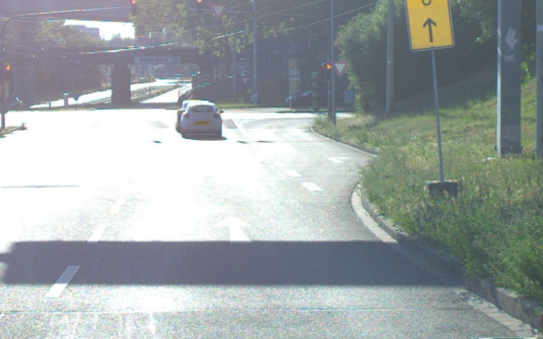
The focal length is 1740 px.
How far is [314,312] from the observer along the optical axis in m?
13.2

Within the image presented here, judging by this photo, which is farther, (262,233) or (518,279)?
(262,233)

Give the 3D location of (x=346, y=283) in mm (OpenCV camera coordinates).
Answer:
(664, 1001, 15456)

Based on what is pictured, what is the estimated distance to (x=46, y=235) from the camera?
69.7ft

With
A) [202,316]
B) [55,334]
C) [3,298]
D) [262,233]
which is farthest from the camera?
[262,233]

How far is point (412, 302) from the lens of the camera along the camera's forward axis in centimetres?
1399

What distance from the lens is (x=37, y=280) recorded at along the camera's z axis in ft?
51.1

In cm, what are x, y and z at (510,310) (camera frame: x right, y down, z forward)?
(184, 108, 1351)

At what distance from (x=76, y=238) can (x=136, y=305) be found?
6.72m

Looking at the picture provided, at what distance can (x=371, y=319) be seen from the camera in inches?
502

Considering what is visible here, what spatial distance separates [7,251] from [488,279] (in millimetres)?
6213

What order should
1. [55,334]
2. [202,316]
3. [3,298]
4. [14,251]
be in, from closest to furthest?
[55,334] < [202,316] < [3,298] < [14,251]

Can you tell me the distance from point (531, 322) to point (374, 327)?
1.21 m

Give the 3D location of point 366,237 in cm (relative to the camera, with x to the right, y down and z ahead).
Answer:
(112, 80, 2057)

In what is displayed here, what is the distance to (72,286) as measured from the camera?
15.0 meters

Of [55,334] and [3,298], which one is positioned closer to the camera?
[55,334]

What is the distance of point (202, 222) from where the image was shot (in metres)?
23.5

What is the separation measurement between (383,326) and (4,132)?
5999 centimetres

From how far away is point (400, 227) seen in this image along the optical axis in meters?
22.2

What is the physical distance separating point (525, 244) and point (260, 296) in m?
2.21

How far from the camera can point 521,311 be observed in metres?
13.1

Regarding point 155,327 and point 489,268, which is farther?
point 489,268

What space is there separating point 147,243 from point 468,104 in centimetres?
5342
